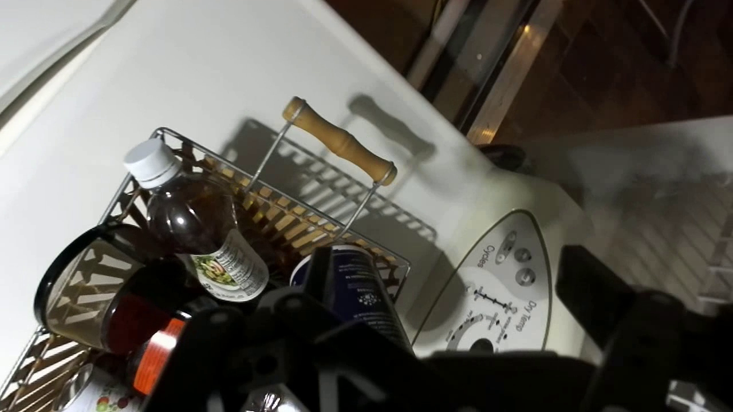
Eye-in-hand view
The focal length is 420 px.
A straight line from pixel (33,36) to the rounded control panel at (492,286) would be 51.7 centimetres long.
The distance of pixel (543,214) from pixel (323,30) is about 33.6 centimetres.
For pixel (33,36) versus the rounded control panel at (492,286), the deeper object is the rounded control panel at (492,286).
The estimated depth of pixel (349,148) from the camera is 34.7 centimetres.
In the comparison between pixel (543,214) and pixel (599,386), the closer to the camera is pixel (599,386).
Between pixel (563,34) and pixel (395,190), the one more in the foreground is pixel (395,190).
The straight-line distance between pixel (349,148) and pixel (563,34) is 174.3 centimetres.
